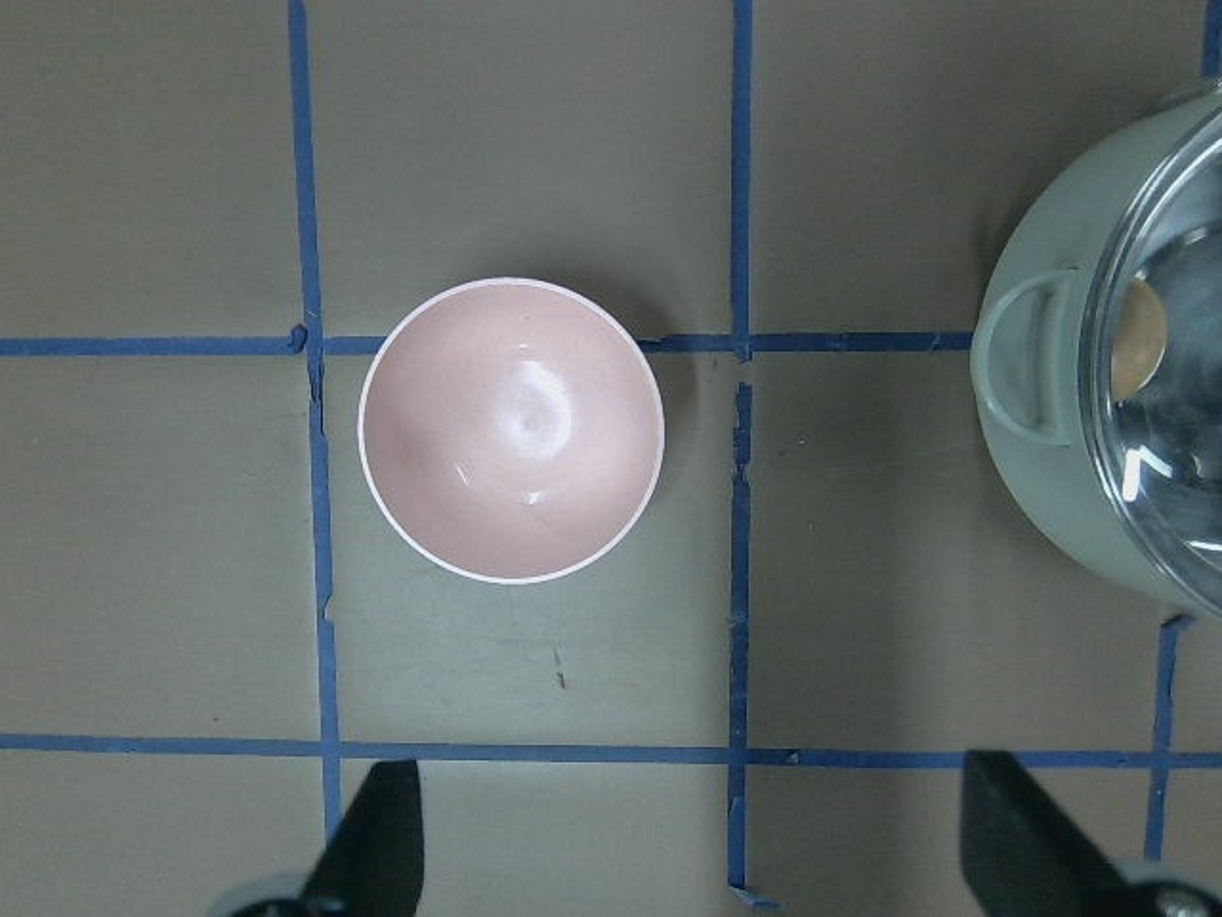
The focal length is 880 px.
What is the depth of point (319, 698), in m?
0.518
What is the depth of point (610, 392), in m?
0.473
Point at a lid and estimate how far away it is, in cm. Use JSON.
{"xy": [1152, 325], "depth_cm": 40.8}
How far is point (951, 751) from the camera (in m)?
0.506
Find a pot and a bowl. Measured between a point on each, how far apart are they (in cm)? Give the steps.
Pot: pixel (1096, 344), depth ≈ 35.3 cm
Bowl: pixel (510, 425), depth ≈ 48.9 cm
Offset in the image plane ≈ 25.2 cm
Depth offset = 48.9 − 35.3 = 13.6 cm
Total distance = √(offset in the image plane² + depth offset²) = √(25.2² + 13.6²) = 28.6 cm
